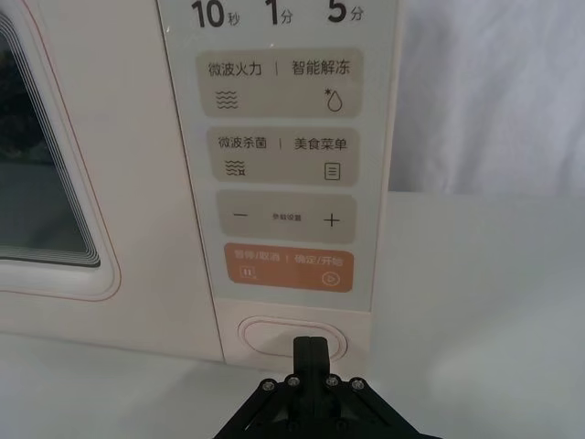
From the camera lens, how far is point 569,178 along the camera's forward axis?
0.470 meters

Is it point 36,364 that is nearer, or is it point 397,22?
point 397,22

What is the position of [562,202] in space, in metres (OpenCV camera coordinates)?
(0.298, -0.021, 0.392)

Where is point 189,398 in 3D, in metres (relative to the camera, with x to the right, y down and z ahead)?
(-0.058, 0.101, 0.205)

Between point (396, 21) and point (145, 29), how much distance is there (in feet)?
0.276

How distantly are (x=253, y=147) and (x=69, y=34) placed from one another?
7.8 cm

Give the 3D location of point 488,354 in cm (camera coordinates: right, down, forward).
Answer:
(12.4, 8.3, 22.5)

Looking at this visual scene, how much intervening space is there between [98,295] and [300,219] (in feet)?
0.427

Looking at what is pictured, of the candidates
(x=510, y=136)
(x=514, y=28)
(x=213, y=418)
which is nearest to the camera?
(x=213, y=418)

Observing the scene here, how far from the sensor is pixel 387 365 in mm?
220

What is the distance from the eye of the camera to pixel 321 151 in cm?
13.4

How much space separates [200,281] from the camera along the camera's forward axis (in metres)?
0.179

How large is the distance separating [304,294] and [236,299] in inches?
1.40

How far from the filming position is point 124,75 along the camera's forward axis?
0.133 meters

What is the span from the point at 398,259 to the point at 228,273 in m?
0.187

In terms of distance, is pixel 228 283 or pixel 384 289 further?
pixel 384 289

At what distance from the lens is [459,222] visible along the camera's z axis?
14.28 inches

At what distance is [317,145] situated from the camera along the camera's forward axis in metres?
0.133

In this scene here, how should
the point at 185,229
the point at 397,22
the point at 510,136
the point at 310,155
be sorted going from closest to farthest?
the point at 397,22, the point at 310,155, the point at 185,229, the point at 510,136

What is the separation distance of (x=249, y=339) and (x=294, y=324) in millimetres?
29

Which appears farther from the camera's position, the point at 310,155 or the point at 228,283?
the point at 228,283

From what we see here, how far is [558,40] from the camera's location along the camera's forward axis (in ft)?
1.313

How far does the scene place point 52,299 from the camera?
0.210 meters
